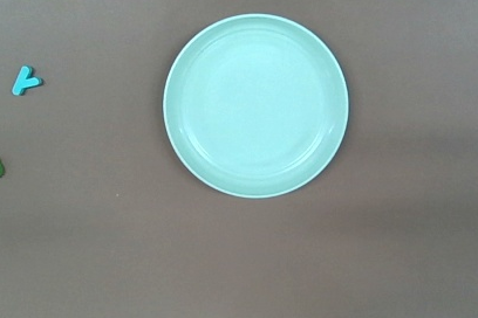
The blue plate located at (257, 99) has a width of 19.6 centimeters.
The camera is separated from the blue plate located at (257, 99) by 50.1 centimeters.
